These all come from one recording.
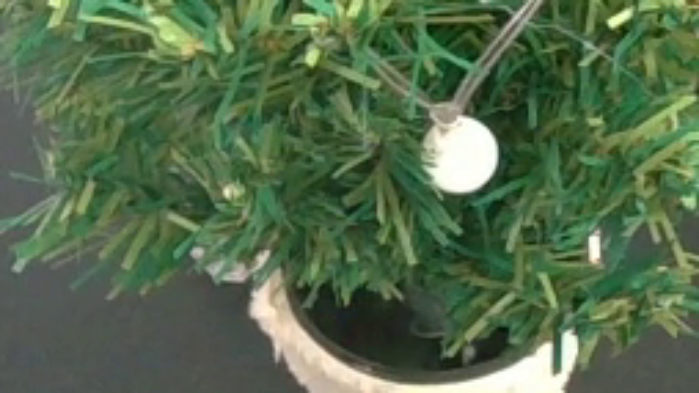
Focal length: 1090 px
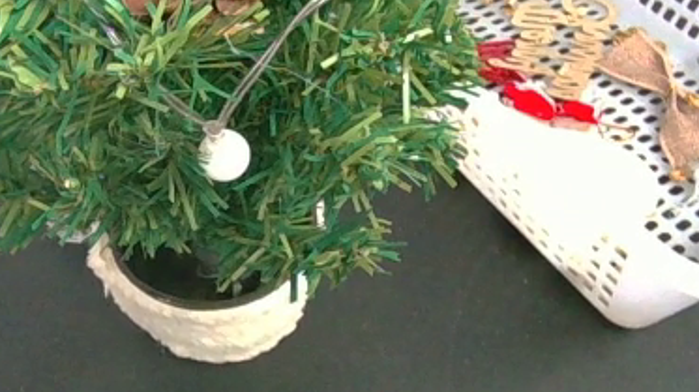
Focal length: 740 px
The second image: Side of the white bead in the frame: left.
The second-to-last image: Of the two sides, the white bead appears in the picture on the right.
